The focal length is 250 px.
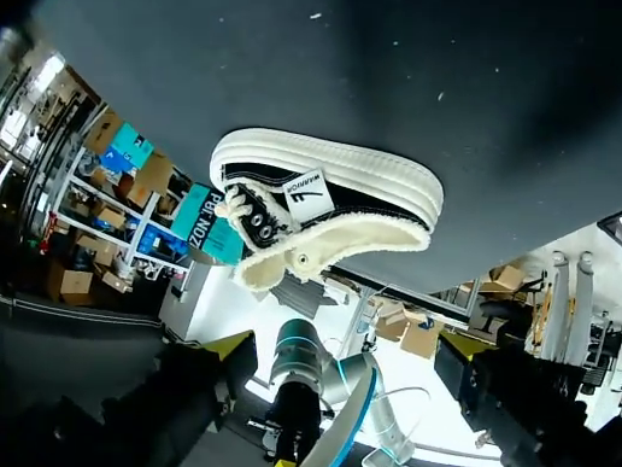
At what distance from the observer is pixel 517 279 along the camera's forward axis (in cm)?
140.4

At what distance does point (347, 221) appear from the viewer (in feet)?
0.578

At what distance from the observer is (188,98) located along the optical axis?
0.217m

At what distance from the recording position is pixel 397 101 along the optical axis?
125 millimetres

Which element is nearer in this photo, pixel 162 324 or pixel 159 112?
pixel 159 112

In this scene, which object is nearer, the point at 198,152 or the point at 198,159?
the point at 198,152

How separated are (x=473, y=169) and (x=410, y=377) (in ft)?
11.000

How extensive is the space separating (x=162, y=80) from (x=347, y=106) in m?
0.205

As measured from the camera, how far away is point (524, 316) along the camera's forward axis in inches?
63.83

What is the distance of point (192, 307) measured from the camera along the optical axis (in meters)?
3.898

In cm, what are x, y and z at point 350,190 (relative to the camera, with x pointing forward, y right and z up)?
(18.0, 2.8, 3.1)

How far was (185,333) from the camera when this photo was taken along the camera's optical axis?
3815 millimetres

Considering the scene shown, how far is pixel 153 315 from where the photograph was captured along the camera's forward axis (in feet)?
13.060

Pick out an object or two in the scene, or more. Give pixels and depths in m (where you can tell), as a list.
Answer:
- shoe (327,204): 0.184 m
- insole (329,449)

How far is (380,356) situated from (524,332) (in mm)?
1821

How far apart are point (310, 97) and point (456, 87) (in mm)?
95

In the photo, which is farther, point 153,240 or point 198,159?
point 153,240

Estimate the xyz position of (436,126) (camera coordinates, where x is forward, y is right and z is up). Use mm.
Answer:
(125, 71, 64)
